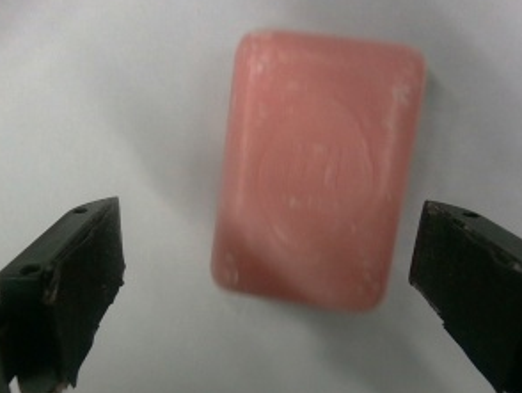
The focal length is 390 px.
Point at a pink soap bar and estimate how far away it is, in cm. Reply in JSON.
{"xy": [327, 91], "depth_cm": 10.2}
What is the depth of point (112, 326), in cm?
14.7
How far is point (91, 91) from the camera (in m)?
0.14
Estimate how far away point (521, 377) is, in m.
0.07
